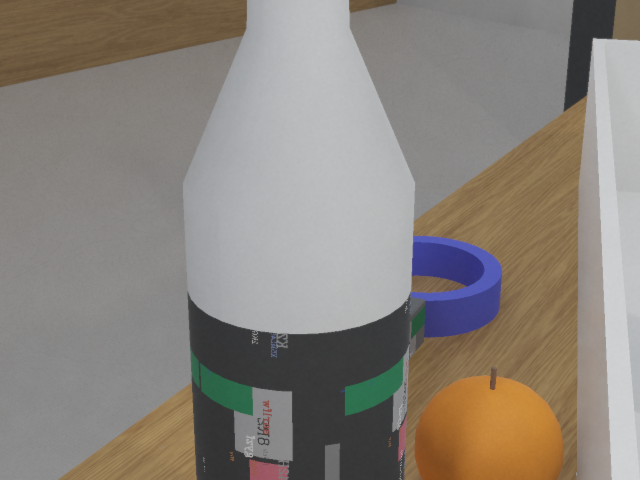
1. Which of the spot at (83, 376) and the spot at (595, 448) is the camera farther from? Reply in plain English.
The spot at (83, 376) is further away.
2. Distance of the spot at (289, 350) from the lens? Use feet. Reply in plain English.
Close to 1.2 ft.
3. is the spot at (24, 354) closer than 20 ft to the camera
Yes.
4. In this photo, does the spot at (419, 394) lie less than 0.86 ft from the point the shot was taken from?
No.
